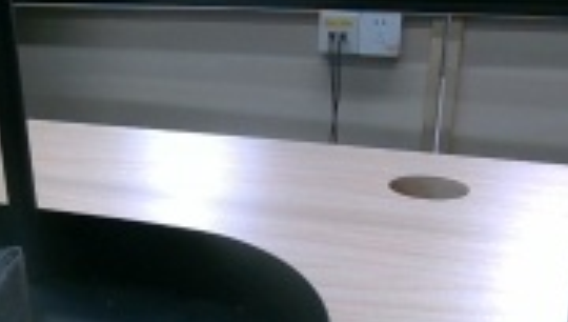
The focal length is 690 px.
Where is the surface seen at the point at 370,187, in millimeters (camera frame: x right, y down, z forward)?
(54, 18, 439)

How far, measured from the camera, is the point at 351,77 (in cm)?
143.5

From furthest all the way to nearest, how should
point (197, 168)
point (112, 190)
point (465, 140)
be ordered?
point (465, 140) → point (197, 168) → point (112, 190)

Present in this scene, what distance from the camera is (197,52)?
1.520m

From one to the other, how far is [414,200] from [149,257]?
19.3 cm

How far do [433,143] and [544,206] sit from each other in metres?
1.018

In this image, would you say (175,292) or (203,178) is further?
(203,178)

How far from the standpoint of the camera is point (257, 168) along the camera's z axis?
0.479 m

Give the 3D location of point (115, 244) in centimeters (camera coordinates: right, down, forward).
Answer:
(-7.2, 3.5, 28.5)

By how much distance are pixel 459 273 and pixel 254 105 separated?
1213mm

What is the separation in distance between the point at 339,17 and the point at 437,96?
0.813ft

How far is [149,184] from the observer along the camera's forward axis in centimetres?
44.2

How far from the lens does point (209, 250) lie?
268mm

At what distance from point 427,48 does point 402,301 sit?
3.747ft

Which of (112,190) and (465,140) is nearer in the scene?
(112,190)

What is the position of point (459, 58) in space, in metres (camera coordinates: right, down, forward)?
(0.330, -0.191, 1.360)

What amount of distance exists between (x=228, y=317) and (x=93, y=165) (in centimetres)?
25.4

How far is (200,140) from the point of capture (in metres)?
0.550

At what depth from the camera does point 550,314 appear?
28.1 centimetres

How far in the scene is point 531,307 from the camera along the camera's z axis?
0.287 m

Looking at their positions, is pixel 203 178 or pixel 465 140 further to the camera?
pixel 465 140

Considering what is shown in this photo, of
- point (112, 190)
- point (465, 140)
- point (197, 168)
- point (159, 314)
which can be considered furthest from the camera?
point (465, 140)

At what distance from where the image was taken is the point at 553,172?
47.9 centimetres
